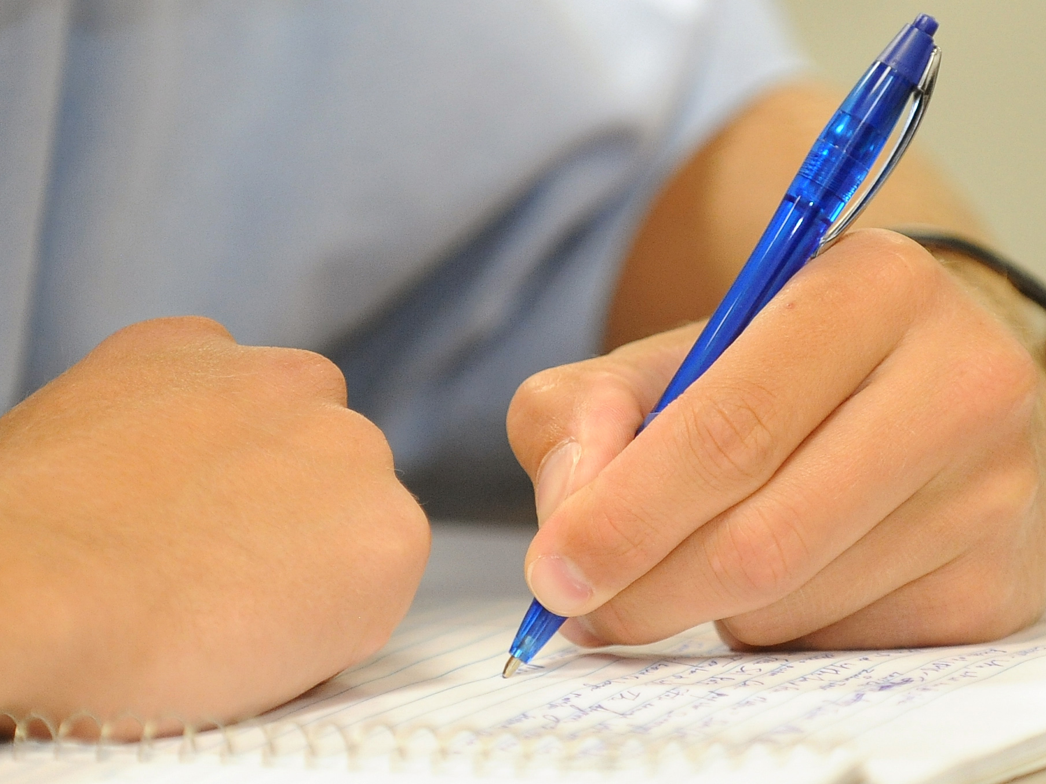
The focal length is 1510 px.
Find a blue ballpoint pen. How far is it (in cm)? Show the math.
Location: (799, 229)
Endpoints: (502, 673), (936, 26)
Apparent span = sqrt((936 - 502)**2 + (673 - 26)**2) = 779 px
True span ~ 13.5 cm
Depth = focal length * true span / apparent span = 1510 * 13.5 / 779 = 26.2 cm
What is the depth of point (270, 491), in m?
0.264
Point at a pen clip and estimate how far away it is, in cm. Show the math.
Location: (894, 154)
Endpoints: (817, 255), (938, 48)
Apparent span = sqrt((938 - 817)**2 + (255 - 48)**2) = 240 px
True span ~ 4.2 cm
Depth = focal length * true span / apparent span = 1510 * 4.2 / 240 = 26.4 cm
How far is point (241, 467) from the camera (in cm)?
26.6
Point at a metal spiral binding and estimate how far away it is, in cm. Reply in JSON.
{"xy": [356, 748], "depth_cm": 22.0}
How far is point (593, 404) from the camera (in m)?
0.272
